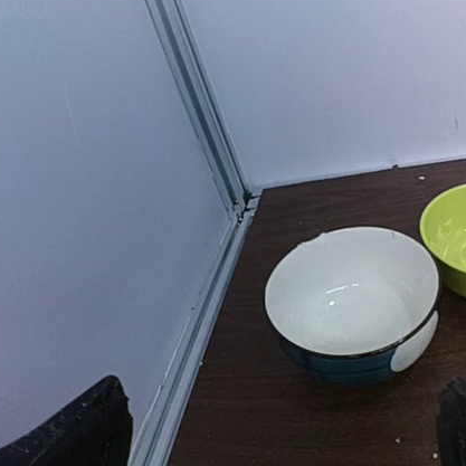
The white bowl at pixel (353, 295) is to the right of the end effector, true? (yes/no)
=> Yes.
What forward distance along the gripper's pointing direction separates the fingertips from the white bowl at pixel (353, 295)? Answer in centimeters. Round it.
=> 16 cm.
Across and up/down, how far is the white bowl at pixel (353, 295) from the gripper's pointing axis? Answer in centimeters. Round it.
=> Right by 5 cm and down by 8 cm.
